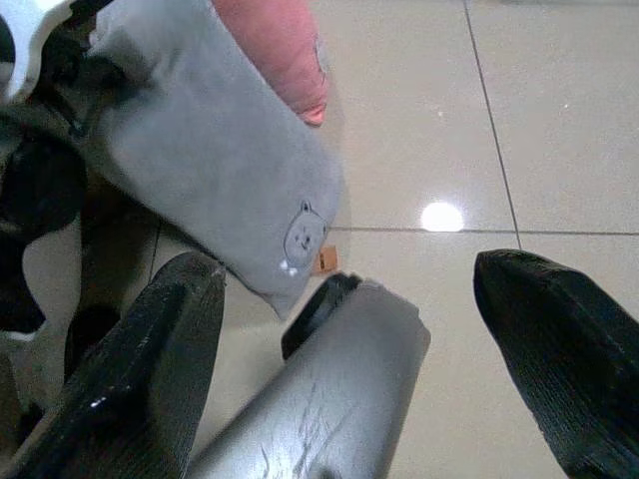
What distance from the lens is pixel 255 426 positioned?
139 mm

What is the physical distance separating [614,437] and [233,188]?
41.4 cm

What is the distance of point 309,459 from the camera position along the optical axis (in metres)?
0.133

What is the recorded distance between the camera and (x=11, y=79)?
226 mm

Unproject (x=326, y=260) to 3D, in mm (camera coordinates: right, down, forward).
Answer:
(9, 36, 602)

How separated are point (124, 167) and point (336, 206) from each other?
1.017ft

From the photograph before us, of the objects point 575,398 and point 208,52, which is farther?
point 208,52

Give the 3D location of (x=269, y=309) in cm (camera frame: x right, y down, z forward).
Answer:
(-7.5, 10.6, 58.6)

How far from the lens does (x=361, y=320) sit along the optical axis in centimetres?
19.3

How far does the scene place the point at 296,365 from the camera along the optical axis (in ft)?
0.544

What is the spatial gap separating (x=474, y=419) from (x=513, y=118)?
19.45 inches

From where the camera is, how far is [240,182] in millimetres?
445

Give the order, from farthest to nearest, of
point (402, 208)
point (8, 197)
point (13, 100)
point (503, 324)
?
point (402, 208) → point (8, 197) → point (13, 100) → point (503, 324)

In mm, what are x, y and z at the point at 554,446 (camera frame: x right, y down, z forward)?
(43, 38, 73)

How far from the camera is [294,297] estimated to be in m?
0.585

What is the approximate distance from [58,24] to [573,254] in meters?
0.662

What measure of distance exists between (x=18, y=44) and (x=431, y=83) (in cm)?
64.0

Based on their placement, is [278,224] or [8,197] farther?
[278,224]

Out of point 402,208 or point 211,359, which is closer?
point 211,359

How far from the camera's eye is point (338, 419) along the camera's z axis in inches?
5.78

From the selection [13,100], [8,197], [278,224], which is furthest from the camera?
[278,224]

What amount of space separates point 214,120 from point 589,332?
38.7 centimetres

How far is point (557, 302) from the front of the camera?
0.070 metres
